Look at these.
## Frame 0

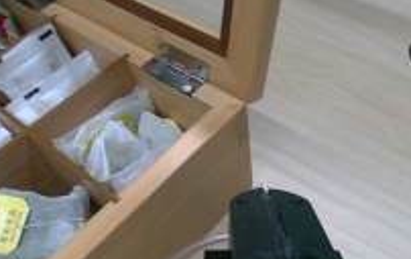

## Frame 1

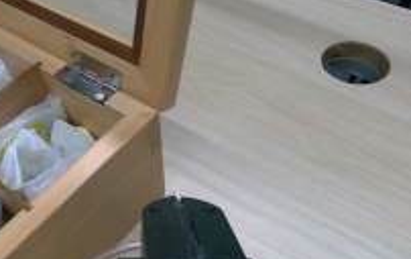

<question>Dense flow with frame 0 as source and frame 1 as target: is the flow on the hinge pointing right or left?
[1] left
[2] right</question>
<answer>1</answer>
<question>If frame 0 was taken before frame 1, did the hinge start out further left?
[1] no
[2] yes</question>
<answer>1</answer>
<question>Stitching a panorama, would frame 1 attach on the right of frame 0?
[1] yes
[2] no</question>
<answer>1</answer>
